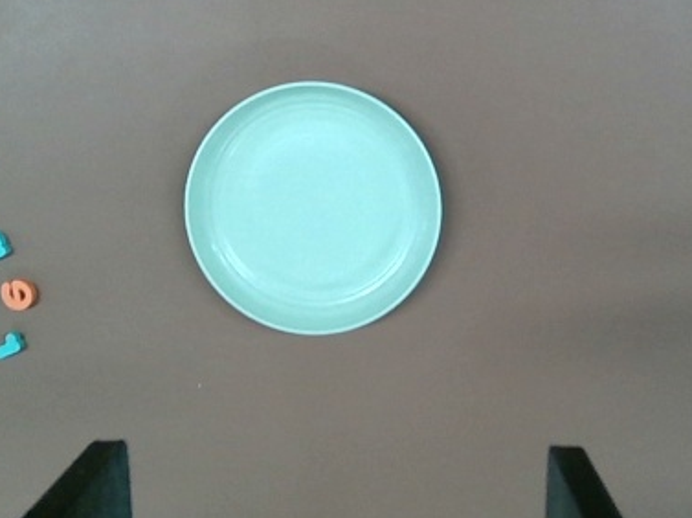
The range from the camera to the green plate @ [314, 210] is 57 cm.
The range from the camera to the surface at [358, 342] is 60 cm.
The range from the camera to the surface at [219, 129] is 54 cm.
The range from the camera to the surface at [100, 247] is 60 cm.
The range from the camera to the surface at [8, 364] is 63 cm.
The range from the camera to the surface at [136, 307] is 61 cm.
